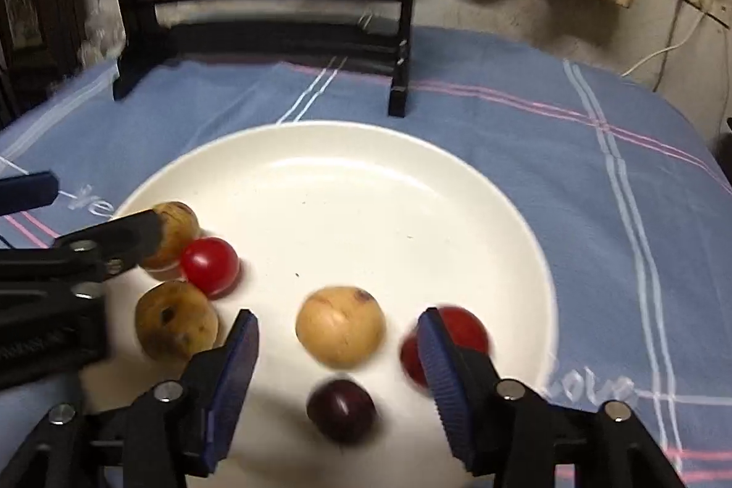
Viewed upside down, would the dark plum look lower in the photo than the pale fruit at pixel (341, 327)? no
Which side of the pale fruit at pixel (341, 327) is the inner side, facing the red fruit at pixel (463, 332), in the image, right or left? right
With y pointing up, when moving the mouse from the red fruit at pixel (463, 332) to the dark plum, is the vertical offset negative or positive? negative
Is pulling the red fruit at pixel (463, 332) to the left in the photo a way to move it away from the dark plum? no
